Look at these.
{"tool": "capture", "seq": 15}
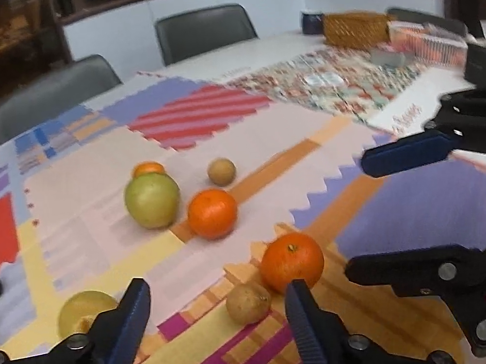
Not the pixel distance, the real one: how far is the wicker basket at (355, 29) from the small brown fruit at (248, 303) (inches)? around 31 inches
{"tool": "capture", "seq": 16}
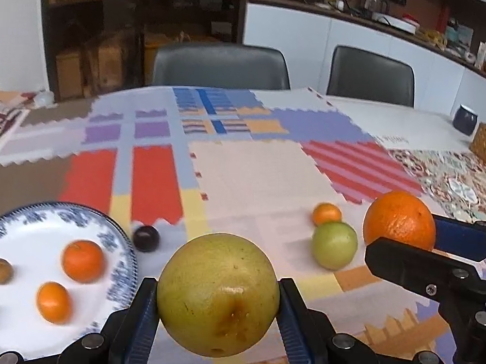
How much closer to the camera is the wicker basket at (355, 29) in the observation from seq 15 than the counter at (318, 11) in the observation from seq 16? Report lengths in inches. 15 inches
